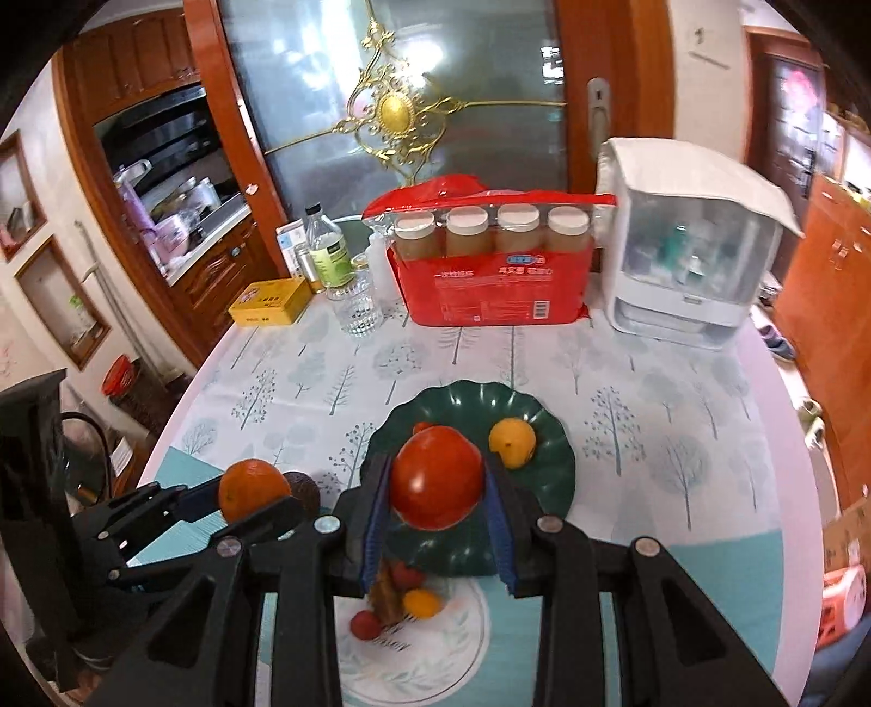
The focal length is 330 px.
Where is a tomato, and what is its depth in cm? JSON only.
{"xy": [436, 475], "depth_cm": 10.7}
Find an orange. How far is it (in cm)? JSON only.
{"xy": [252, 484], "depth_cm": 14.4}
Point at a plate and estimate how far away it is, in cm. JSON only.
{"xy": [467, 406], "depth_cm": 42.3}
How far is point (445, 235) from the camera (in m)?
0.41
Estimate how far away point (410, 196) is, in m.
0.40
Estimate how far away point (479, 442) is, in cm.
39.5
